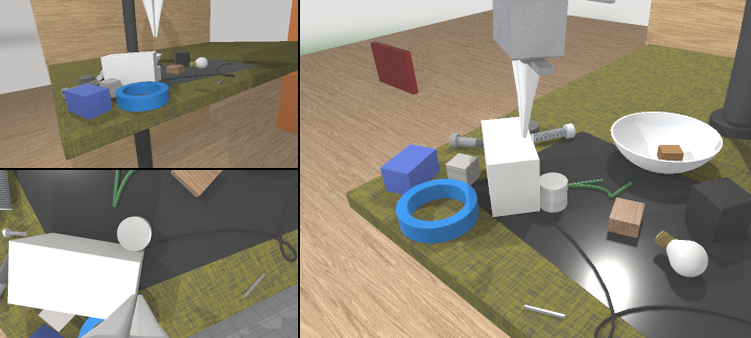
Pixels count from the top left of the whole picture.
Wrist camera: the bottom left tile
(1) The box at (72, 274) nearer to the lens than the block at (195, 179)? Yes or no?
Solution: Yes
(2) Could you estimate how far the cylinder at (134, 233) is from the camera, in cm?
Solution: 22.1cm
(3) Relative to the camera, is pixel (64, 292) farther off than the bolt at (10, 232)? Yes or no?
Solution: No
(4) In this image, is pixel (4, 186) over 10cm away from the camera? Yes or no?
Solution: Yes
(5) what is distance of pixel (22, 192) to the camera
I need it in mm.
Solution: 253mm
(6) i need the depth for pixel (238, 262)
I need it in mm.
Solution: 262mm
